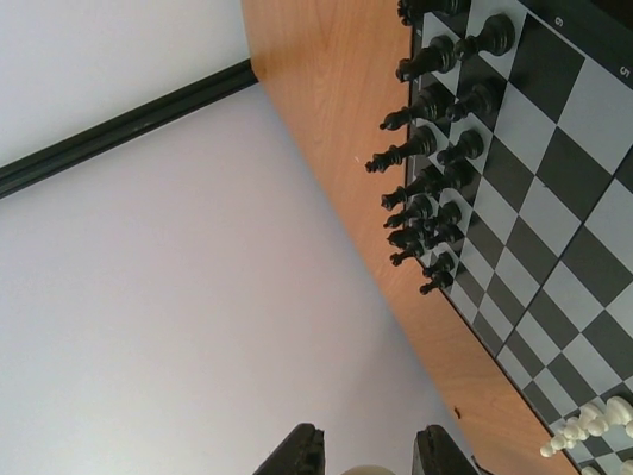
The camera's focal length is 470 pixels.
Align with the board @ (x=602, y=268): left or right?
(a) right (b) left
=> a
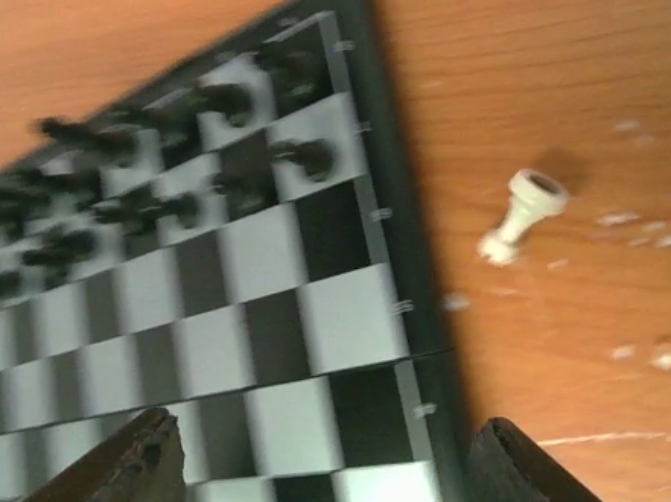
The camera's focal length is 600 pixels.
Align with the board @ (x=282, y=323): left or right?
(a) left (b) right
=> a
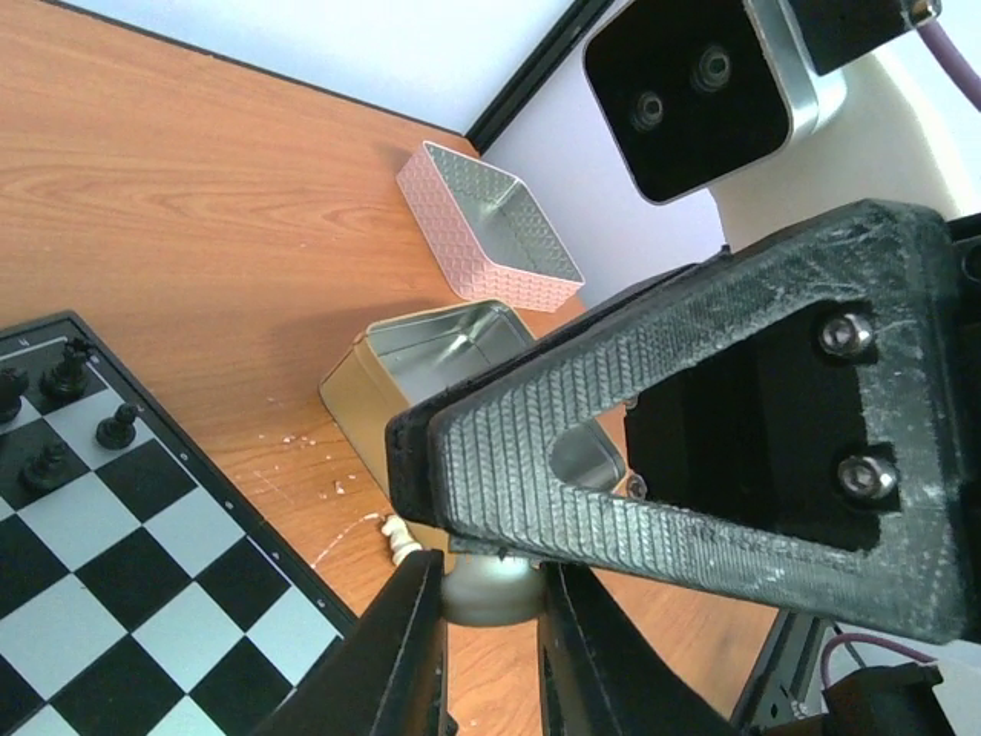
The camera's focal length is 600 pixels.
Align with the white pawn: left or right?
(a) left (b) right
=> a
